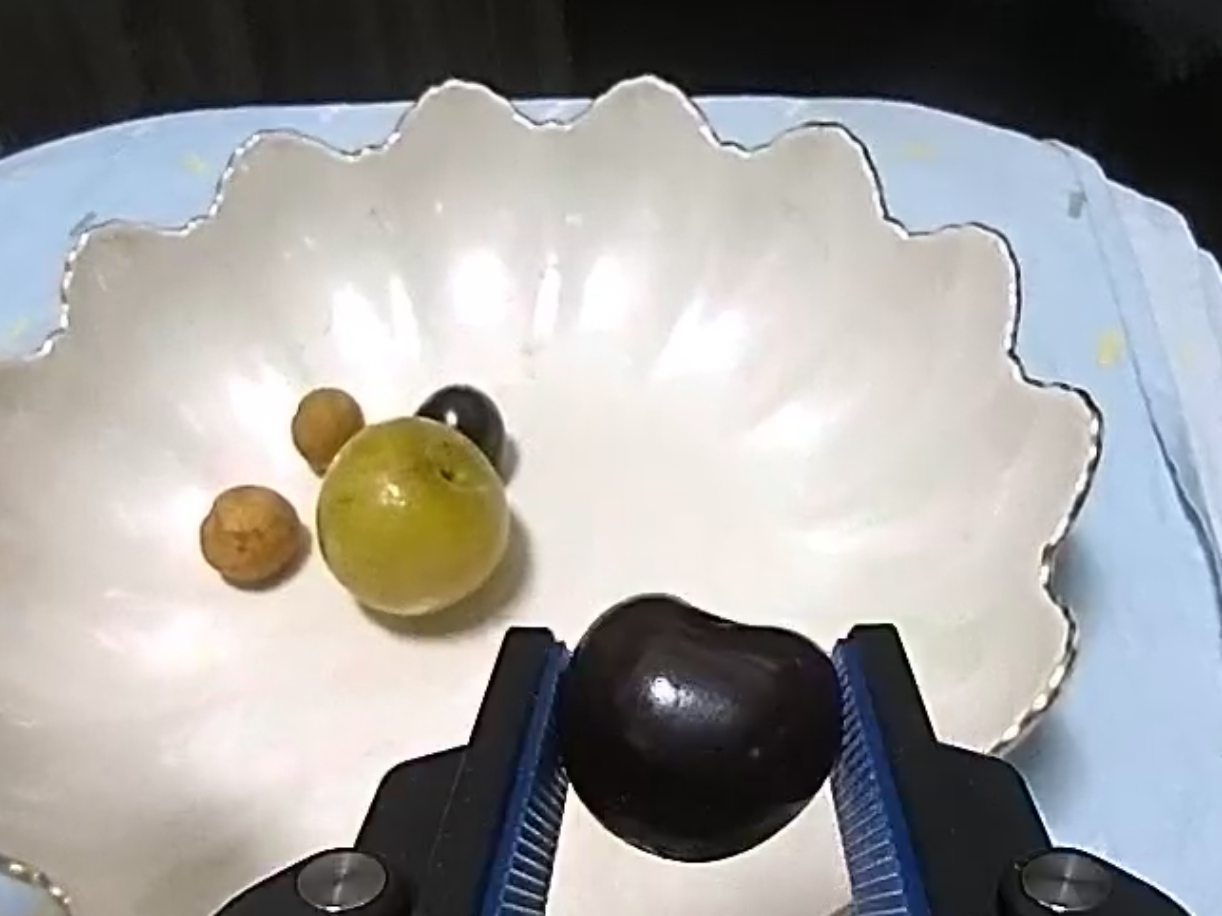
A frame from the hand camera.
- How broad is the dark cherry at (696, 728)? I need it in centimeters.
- It's about 2.7 cm across.
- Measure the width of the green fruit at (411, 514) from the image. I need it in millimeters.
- Around 46 mm across.
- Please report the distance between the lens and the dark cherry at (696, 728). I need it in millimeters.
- Approximately 106 mm.
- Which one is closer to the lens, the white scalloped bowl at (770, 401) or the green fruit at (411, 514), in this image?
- The green fruit.
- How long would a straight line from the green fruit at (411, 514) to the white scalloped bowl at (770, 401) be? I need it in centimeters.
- I'd say 10.9 cm.
